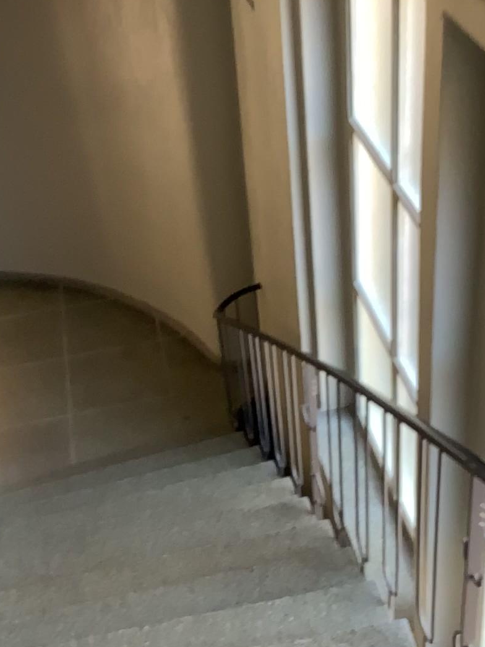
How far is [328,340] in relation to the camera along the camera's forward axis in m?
4.86

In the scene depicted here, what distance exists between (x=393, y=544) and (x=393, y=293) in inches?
44.2

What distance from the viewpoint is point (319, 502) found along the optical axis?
4.57 meters

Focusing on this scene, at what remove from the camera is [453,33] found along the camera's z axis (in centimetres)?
250

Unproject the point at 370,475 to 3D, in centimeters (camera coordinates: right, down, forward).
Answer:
(44, 52, 341)

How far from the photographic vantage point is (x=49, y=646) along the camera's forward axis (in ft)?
11.8

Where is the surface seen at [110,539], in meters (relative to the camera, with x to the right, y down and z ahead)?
(-0.62, 1.02, 4.67)

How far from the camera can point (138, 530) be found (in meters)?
4.73

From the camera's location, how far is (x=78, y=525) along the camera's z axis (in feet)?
16.2

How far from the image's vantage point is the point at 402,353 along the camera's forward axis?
411 centimetres

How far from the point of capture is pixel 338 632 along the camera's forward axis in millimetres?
3405

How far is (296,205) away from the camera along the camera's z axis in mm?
4794

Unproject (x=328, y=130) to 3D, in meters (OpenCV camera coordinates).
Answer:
(0.38, -0.84, 4.39)
